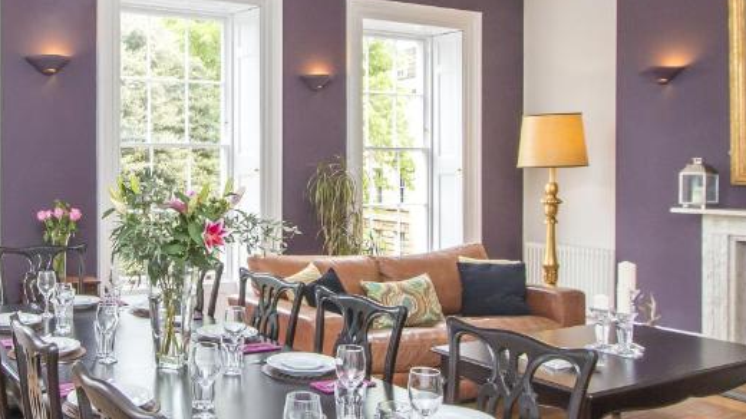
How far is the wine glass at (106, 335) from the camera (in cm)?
282.6
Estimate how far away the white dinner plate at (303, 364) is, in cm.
267.9
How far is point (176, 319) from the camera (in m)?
2.713
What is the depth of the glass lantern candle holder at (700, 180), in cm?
542.2
